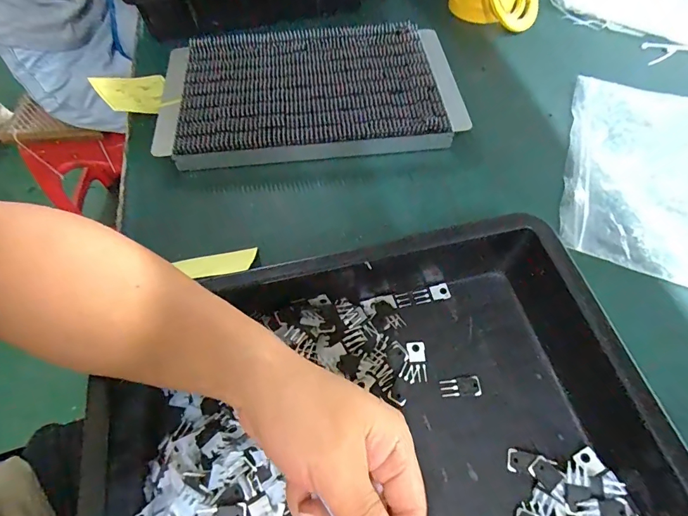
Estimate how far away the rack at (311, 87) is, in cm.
51.2
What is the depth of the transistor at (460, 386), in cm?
32.8
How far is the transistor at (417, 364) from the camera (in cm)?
33.8
